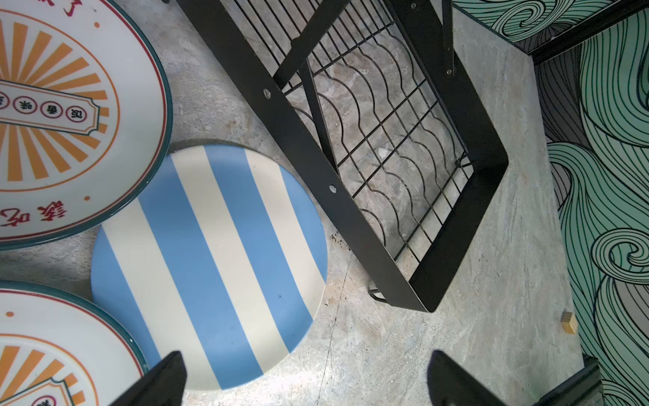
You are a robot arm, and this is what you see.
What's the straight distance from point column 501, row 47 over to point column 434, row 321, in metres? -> ~0.601 metres
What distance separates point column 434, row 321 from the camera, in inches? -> ~14.2 inches
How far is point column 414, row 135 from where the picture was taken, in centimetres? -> ~37.4 centimetres
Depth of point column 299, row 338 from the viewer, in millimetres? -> ~241 millimetres
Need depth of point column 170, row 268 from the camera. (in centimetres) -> ~20.0 centimetres
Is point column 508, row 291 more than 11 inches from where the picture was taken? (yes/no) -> yes
